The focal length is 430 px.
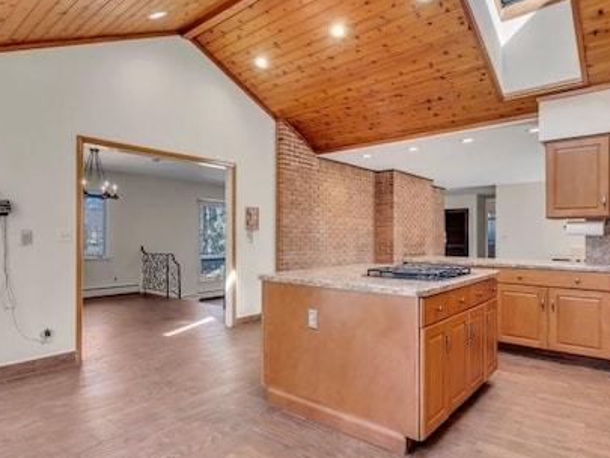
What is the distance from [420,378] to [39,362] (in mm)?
3190

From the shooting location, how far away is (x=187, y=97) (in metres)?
4.81

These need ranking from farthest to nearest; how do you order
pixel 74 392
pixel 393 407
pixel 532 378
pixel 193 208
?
pixel 193 208, pixel 532 378, pixel 74 392, pixel 393 407

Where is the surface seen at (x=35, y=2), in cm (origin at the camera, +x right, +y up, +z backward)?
(-189, 158, -286)

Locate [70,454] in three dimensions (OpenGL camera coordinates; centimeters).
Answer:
(-128, -123, -221)

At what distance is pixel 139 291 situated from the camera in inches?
345

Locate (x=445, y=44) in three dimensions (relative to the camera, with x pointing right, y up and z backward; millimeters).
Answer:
(1286, 1716, -4121)

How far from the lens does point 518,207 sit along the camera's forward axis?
938 centimetres

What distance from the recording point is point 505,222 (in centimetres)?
955

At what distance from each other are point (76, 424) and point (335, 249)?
478 cm

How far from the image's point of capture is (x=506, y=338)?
4.43m

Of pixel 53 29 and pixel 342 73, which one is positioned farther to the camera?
pixel 342 73

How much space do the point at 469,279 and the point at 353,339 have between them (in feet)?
2.90

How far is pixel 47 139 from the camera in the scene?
11.9 feet

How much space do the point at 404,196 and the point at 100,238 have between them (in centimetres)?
605

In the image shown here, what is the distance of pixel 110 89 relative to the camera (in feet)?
13.4

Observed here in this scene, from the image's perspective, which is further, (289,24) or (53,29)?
(289,24)

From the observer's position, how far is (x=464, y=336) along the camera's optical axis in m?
2.83

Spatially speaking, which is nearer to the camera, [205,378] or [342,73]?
[205,378]

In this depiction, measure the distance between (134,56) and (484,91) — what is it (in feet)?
11.8

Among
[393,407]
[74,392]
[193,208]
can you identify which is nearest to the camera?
[393,407]

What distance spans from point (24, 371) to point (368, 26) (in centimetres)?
435

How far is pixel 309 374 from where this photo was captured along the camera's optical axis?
2.76 metres
